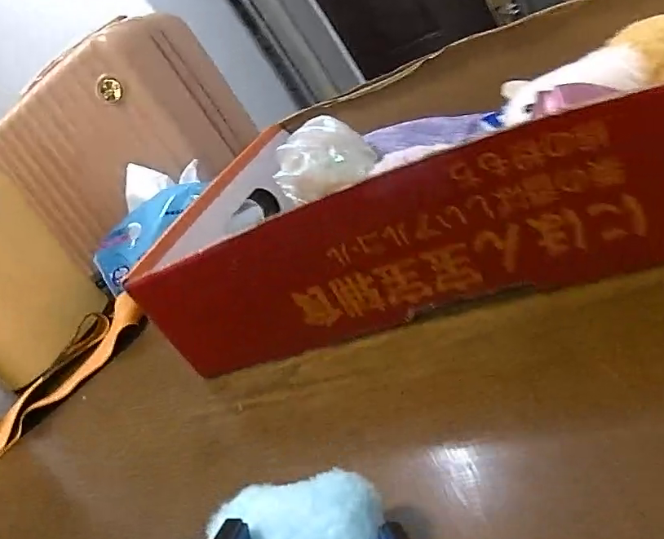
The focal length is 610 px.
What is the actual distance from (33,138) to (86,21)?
2479 mm

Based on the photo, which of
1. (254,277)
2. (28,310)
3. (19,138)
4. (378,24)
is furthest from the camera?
(378,24)

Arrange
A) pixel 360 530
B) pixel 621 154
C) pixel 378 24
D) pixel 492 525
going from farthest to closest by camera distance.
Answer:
pixel 378 24, pixel 621 154, pixel 492 525, pixel 360 530

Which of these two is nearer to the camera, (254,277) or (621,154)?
(621,154)

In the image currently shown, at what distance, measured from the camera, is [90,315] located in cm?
52.8

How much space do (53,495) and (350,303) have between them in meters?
0.210

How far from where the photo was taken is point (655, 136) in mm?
180

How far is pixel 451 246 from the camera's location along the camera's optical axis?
0.758 ft

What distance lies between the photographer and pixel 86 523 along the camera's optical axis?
26.5 cm

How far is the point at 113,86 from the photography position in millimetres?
541

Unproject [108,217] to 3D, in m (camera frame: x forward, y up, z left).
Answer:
(0.619, 0.062, 0.236)

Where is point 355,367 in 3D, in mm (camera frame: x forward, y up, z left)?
(258, -42, -10)

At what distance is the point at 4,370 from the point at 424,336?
1.482 ft

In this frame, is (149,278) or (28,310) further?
(28,310)

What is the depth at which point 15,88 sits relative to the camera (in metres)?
2.872

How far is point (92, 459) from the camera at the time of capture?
1.055 feet

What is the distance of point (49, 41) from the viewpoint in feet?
8.886

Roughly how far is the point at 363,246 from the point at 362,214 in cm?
1.5

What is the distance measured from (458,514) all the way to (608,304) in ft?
0.319

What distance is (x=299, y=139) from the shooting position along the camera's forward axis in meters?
0.355

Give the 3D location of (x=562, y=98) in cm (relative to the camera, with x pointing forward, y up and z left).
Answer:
(21.8, 7.0, -8.8)

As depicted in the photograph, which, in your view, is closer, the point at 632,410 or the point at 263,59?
the point at 632,410

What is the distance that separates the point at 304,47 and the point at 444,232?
4.083 meters
